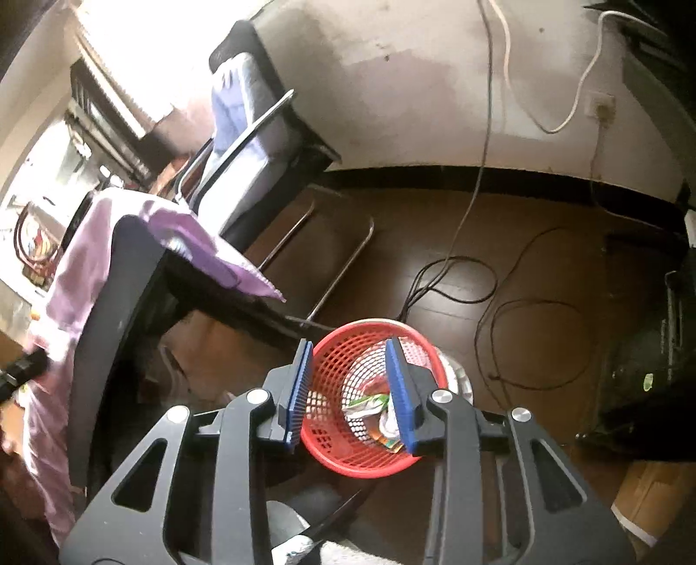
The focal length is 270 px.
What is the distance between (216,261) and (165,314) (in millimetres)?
123

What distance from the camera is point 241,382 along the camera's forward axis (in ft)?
3.15

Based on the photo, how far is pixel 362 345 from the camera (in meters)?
0.39

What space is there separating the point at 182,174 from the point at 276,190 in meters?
0.53

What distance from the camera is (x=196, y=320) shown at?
1317 mm

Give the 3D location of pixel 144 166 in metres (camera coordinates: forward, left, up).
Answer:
(1.401, 1.497, 0.818)

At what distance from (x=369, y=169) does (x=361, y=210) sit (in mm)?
181

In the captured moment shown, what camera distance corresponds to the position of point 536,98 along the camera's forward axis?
17.74 inches

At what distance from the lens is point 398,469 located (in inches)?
9.32

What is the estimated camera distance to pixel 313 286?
103.0cm

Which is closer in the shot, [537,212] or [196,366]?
[537,212]

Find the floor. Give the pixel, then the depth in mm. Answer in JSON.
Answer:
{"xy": [500, 244], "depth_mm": 750}

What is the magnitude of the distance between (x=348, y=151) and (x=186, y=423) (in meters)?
1.11

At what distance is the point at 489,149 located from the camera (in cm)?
69.9

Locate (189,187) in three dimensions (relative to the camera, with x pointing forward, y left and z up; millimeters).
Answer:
(931, 667, 381)

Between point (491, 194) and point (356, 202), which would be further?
point (356, 202)

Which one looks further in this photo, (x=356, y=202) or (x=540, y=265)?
(x=356, y=202)

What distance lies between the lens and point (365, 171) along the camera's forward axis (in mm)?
1084
